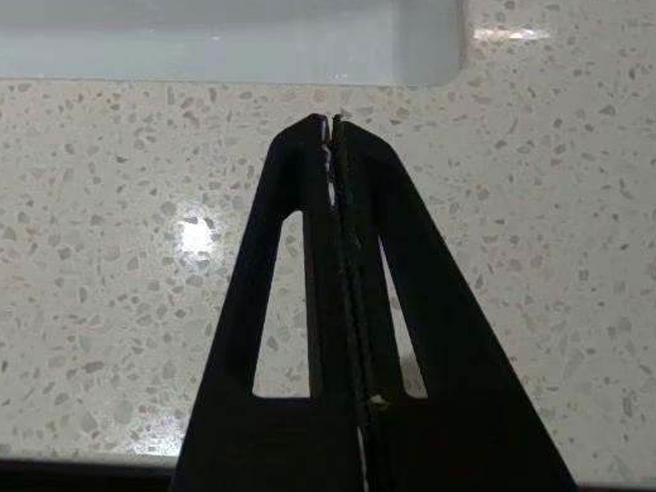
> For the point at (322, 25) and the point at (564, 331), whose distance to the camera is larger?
The point at (322, 25), I'd say.
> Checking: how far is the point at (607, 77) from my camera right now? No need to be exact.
Close to 22 centimetres.
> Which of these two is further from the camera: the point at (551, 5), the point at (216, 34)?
It's the point at (216, 34).
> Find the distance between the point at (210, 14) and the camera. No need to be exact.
38 centimetres.
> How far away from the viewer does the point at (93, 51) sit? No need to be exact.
Somewhere near 38 centimetres.
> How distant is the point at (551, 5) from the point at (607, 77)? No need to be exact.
Estimated: 3 centimetres.
